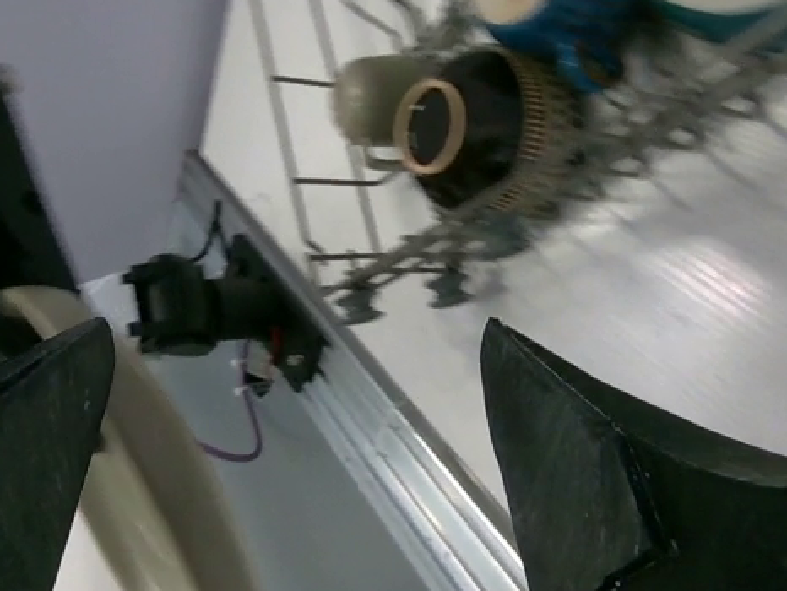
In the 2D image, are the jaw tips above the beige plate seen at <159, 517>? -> yes
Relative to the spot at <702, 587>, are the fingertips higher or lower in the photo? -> higher
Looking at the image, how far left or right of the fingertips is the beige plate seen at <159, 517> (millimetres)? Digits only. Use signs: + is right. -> -28
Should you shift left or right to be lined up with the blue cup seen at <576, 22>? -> right
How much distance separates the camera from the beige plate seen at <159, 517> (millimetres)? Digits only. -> 140
